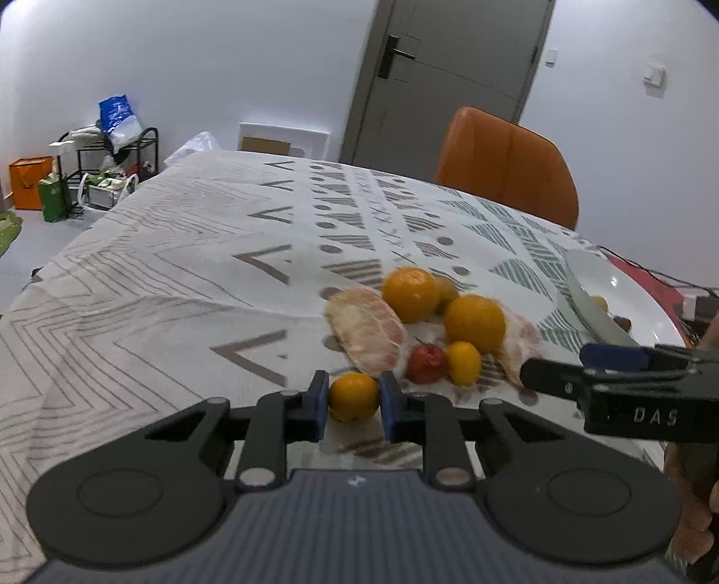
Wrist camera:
- Depth of the spot at pixel (291, 386) from the viewer?
1: 31.4 cm
2: 16.9 cm
3: 58.4 cm
4: 108.7 cm
- 2
- Along the viewing direction, how far away is the spot at pixel (398, 23)?
1: 117.6 cm
2: 256.1 cm
- 1
- Could you check if the spot at pixel (438, 40) is closer to the camera than 70 cm?
1: No
2: Yes
- 1
- Depth reading at the spot at pixel (317, 251)?
1: 7.3 cm
2: 3.8 cm
3: 13.8 cm
4: 26.2 cm
- 4
- Is the spot at pixel (186, 46) more than 300 cm from where the picture was taken?
1: Yes
2: No
- 2
